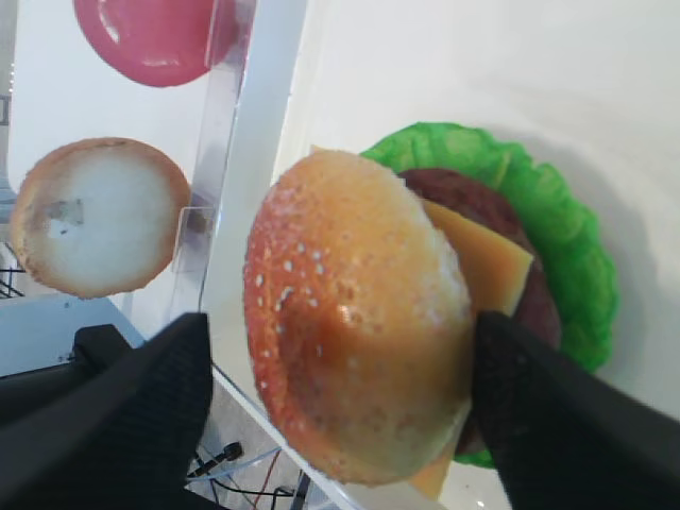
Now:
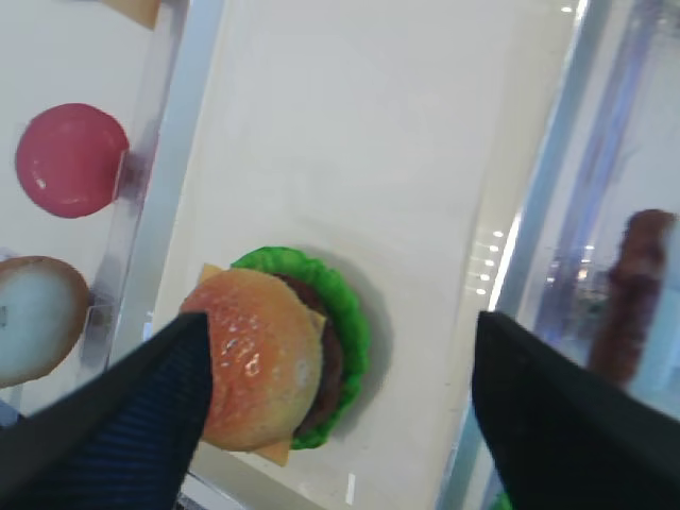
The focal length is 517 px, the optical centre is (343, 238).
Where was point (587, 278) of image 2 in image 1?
out of view
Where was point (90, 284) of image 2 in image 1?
[190, 179]
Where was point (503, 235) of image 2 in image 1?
out of view
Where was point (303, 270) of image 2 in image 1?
[486, 163]
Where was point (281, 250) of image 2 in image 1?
[445, 128]
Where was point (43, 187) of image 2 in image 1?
[116, 40]
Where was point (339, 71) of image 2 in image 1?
out of view
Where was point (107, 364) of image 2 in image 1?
[205, 284]
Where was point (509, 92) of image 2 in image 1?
out of view
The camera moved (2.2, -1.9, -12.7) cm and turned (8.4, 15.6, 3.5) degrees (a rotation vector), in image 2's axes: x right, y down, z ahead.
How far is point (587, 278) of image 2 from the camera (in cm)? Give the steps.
In image 1: out of view, so can't triangulate
Depth: about 25.9 cm
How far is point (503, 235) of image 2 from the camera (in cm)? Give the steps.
In image 1: out of view, so can't triangulate
Depth: about 27.5 cm
